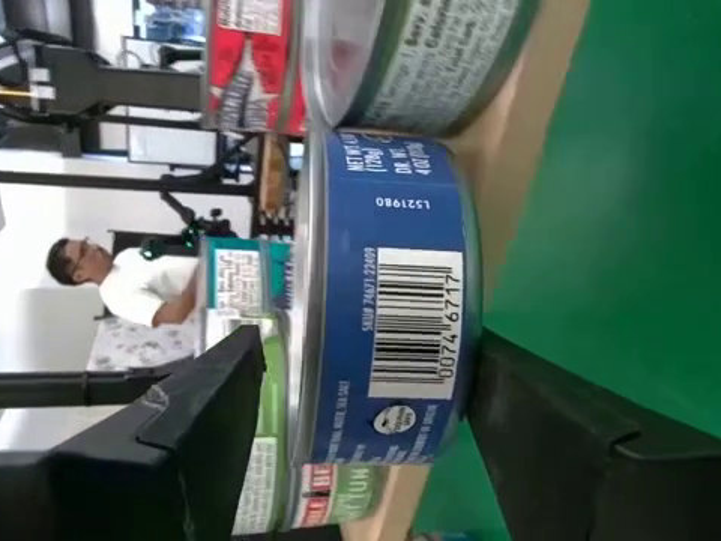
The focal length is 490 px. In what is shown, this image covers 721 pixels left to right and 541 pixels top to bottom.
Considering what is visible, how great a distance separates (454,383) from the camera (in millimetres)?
95

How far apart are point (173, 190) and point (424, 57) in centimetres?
197.3

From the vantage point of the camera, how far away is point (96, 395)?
0.577 meters

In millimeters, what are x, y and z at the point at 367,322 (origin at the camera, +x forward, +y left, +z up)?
(90, -1, -9)

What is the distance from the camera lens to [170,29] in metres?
3.869

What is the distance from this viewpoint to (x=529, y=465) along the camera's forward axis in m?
0.079

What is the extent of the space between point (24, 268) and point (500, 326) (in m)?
4.155

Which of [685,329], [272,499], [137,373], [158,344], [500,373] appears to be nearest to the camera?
[500,373]

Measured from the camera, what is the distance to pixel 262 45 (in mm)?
175

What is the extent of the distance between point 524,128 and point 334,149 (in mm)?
48

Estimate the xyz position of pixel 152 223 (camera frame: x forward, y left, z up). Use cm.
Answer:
(387.5, 170.7, 38.9)

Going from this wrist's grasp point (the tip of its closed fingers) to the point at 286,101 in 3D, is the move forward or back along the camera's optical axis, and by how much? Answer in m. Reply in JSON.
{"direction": "forward", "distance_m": 0.082}

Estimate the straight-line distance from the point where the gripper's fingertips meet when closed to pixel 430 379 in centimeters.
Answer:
2.0

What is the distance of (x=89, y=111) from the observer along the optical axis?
50.6 centimetres

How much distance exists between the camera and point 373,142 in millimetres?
105

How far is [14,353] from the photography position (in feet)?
11.292

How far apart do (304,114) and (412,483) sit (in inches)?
5.82

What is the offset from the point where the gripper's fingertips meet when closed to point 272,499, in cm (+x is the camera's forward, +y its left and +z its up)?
(5.1, 3.1, -5.8)

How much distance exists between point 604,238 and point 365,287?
234mm

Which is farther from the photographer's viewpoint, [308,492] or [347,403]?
[308,492]

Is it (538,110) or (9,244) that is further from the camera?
(9,244)

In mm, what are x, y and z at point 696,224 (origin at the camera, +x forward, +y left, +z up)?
(231, -151, 21)

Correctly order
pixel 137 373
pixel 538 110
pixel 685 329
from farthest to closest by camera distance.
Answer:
pixel 137 373, pixel 685 329, pixel 538 110

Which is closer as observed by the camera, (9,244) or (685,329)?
(685,329)

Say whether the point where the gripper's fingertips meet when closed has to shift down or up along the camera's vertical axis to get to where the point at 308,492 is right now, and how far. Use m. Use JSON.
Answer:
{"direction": "down", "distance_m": 0.057}

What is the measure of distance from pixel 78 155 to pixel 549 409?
493.8 centimetres

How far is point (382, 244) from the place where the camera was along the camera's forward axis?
0.091m
